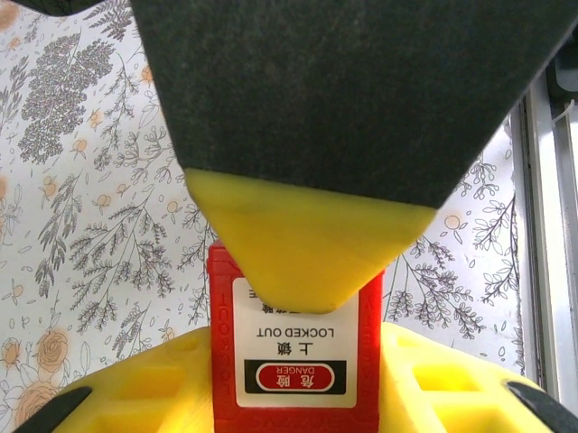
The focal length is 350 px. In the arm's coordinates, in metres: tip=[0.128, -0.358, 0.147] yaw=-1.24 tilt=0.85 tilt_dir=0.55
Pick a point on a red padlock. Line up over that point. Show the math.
Red padlock: at (293, 362)
Where the gripper would land: (298, 345)
Error right in the image ≈ 0.003 m
Error up in the image ≈ -0.004 m
Image right, in the arm's axes = (cos(yaw), sin(yaw)) = (cos(-1.24), sin(-1.24)) = (0.325, -0.946)
Image up, in the arm's axes = (-sin(yaw), cos(yaw)) = (0.946, 0.325)
Move = error right · image right + error up · image up = 0.003 · (0.325, -0.946) + (-0.004) · (0.946, 0.325) = (-0.003, -0.004) m
New position = tip + move = (0.128, -0.358) + (-0.003, -0.004) = (0.125, -0.362) m
Distance to move = √((-0.003)² + (-0.004)²) = 0.005 m
Lined up before the move (within 0.02 m)? 0.005 < 0.02, so yes
